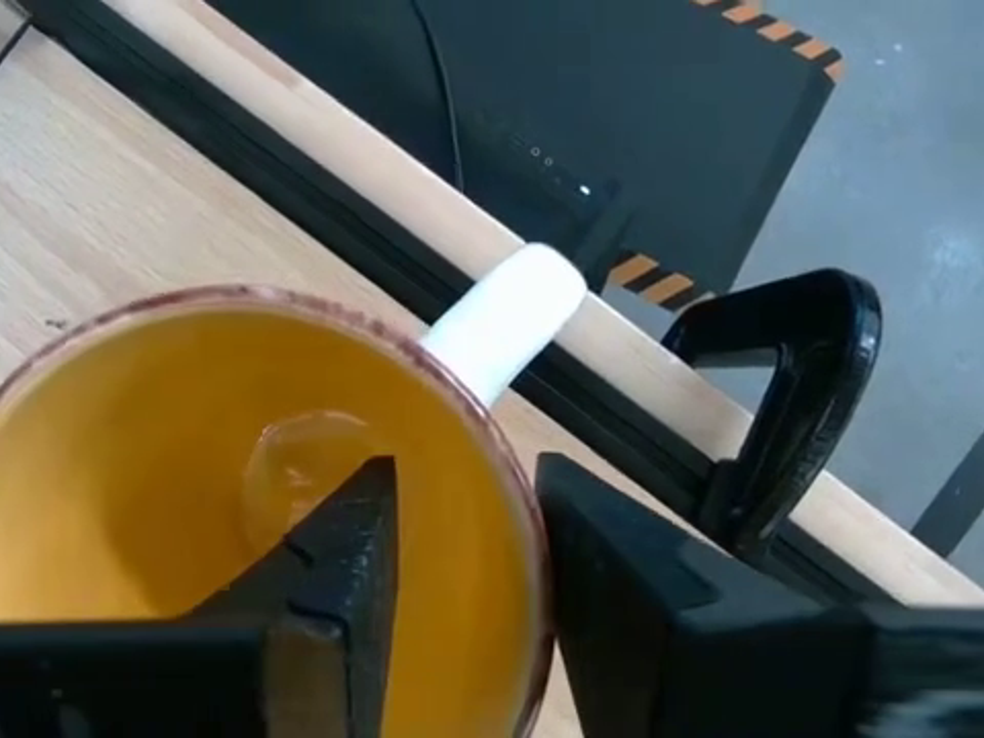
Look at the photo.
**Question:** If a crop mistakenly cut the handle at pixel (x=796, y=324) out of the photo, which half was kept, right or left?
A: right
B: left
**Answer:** B

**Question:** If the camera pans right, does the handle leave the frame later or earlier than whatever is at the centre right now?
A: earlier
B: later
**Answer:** B

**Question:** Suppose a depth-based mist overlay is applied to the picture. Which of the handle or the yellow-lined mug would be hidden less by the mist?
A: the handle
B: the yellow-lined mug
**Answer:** B

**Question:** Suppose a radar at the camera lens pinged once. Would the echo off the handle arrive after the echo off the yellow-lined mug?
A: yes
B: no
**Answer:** A

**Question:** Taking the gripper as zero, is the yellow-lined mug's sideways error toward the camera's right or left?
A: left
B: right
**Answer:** A

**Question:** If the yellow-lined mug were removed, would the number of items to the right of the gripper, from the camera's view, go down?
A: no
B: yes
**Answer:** A

